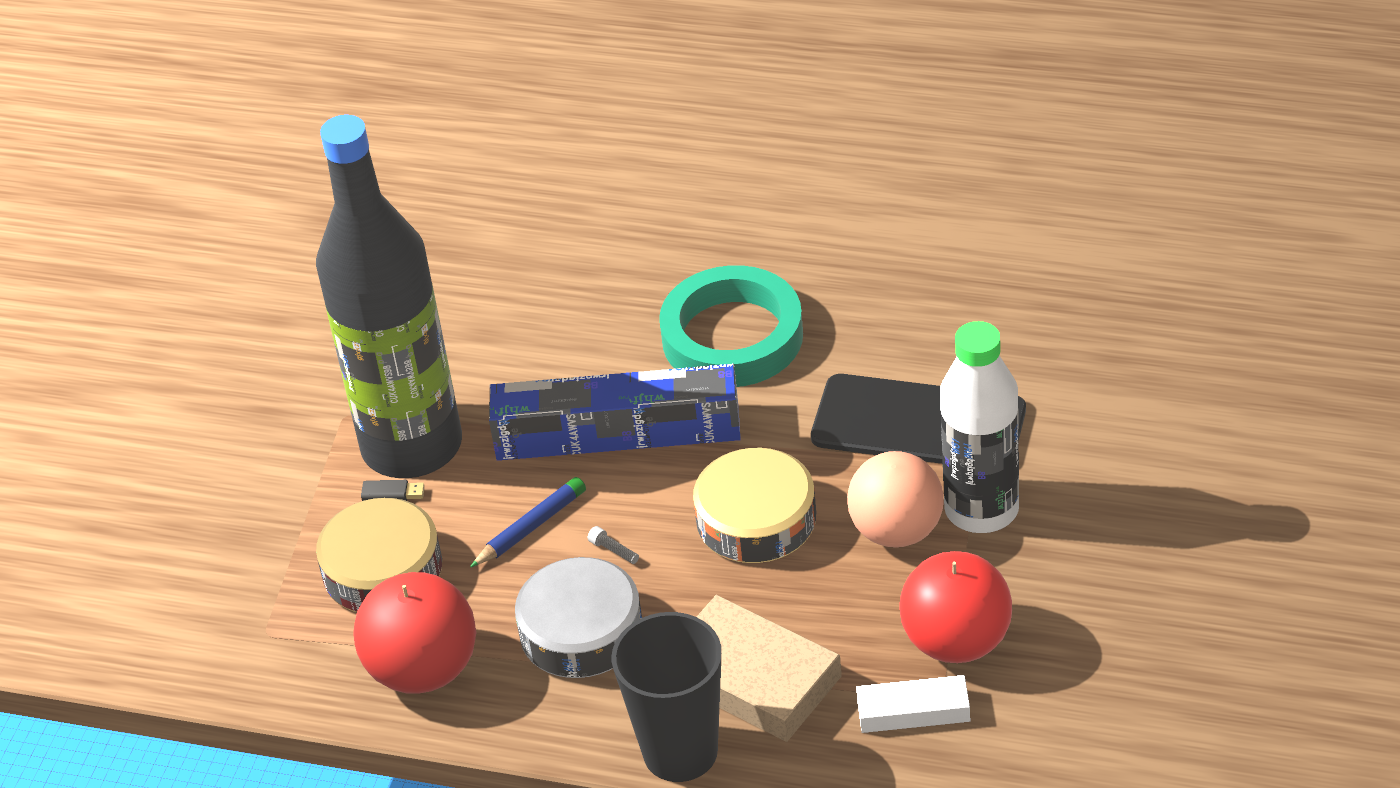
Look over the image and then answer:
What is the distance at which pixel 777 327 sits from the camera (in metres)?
2.240

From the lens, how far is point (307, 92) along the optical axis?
99.06 inches

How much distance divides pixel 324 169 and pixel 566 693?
1.951ft

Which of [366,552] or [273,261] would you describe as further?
[273,261]

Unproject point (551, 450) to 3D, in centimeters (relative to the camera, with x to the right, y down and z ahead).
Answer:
(-10.8, 4.1, 219.5)

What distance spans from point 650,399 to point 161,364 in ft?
1.304

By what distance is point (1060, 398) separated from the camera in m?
2.199

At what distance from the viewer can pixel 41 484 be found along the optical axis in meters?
2.224

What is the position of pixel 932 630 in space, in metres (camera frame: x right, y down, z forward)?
(0.153, 0.156, 1.994)

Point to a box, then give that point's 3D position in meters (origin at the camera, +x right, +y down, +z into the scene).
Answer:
(614, 412), at (-0.061, 0.013, 2.169)

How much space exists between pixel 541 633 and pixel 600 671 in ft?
0.159

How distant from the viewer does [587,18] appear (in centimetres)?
255.4

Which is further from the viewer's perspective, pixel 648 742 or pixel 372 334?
pixel 372 334

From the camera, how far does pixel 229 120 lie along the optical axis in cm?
249.9

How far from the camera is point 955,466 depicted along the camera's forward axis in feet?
6.810

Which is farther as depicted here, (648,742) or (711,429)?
(711,429)

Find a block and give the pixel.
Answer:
(913, 703)

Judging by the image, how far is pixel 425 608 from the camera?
6.595 ft

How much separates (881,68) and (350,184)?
606mm
